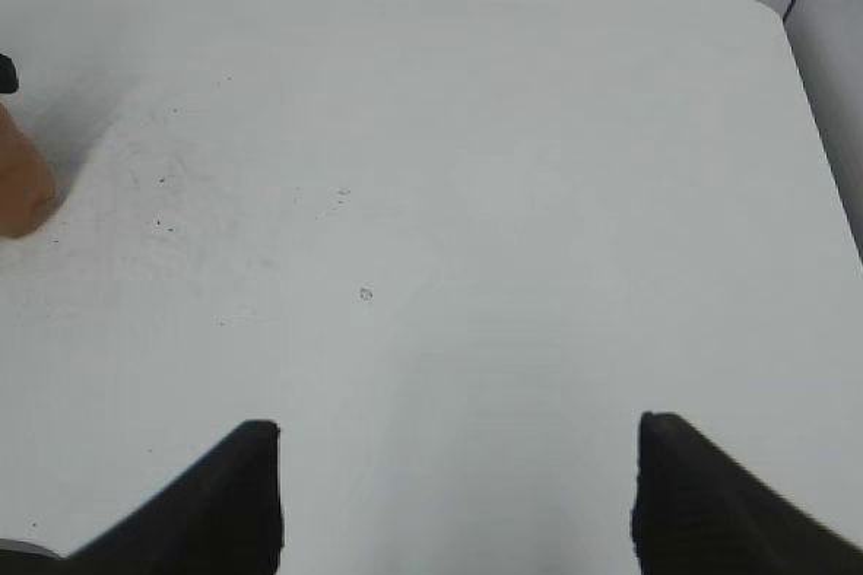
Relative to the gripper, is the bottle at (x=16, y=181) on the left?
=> Yes.
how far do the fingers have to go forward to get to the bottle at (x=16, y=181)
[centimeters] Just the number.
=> 28.8
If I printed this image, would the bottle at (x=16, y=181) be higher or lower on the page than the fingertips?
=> Higher.
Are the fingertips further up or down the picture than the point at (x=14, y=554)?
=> Up.
